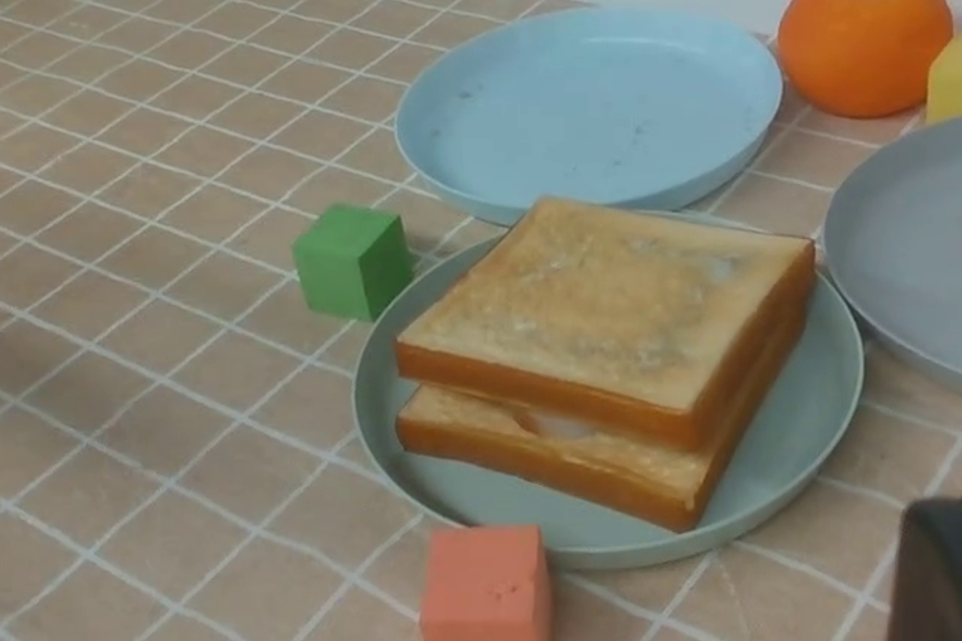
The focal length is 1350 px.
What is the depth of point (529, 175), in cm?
64.0
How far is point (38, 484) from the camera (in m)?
0.527
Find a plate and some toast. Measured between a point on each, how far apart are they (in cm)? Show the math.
Plate: pixel (604, 103), depth ≈ 67.9 cm
Toast: pixel (604, 324), depth ≈ 47.5 cm
Gap in the image plane ≈ 10.6 cm
Depth gap = 67.9 - 47.5 = 20.4 cm
Distance = √(gap in the image plane² + depth gap²) = √(10.6² + 20.4²) = 23.0 cm
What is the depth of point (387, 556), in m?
0.466
